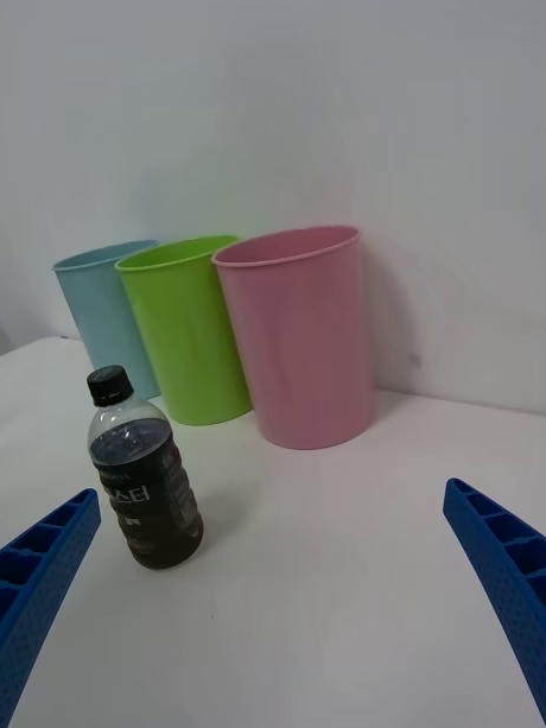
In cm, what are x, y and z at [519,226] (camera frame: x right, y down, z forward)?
(24.2, -13.6, 45.7)

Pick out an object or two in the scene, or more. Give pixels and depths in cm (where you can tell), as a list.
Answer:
- light blue bin (102, 309): 66.6 cm
- small clear PET bottle (144, 472)
- green bin (188, 327): 57.0 cm
- pink bin (300, 336): 47.8 cm

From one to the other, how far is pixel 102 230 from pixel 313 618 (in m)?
0.74

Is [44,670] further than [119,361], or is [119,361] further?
[119,361]

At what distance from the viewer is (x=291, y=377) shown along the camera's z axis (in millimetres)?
501

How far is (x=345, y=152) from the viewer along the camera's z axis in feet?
1.72

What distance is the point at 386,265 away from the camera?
55.4 centimetres

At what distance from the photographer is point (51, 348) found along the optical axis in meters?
1.08

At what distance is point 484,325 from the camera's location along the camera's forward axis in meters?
0.52

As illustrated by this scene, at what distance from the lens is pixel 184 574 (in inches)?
16.06

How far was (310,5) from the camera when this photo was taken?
1.566ft

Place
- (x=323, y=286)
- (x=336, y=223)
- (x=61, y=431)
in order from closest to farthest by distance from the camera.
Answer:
1. (x=323, y=286)
2. (x=336, y=223)
3. (x=61, y=431)

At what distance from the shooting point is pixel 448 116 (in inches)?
17.73

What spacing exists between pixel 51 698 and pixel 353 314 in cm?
41.3

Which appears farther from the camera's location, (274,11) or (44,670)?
(274,11)

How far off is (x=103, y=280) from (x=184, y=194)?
0.18 meters

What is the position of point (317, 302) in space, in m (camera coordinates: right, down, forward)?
(0.044, -0.061, 0.463)

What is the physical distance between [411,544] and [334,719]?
15.0 cm
